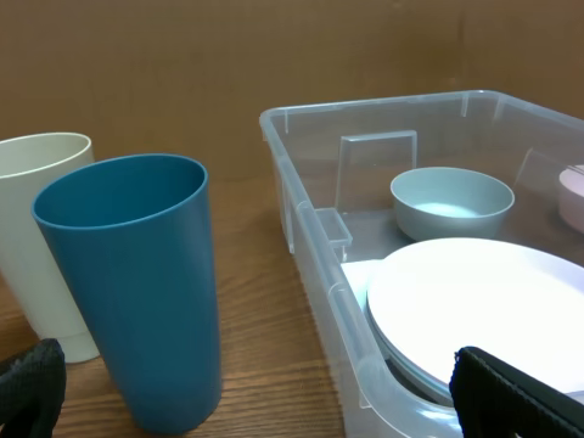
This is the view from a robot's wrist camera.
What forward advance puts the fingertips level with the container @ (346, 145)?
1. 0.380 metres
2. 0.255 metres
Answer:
1.
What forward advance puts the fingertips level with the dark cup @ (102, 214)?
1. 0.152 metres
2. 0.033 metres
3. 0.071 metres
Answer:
1.
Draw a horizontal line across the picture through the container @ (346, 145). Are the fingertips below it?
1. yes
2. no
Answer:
1.
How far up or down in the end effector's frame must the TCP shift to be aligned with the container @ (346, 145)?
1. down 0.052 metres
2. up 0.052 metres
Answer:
1.
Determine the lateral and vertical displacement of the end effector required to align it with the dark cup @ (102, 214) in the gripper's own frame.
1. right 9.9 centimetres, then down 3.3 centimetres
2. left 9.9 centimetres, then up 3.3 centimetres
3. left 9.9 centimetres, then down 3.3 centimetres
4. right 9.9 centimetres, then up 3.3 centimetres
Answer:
3.
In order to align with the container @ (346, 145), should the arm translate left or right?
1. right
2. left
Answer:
1.
